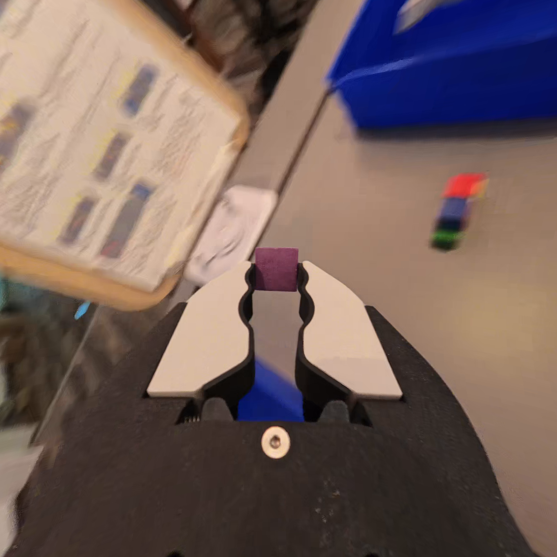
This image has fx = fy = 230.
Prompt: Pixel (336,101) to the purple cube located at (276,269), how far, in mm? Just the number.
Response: 483

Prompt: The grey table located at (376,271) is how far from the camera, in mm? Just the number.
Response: 323

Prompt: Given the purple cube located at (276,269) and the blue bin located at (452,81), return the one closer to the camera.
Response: purple cube

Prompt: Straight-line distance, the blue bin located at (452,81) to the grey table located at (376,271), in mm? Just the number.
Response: 234

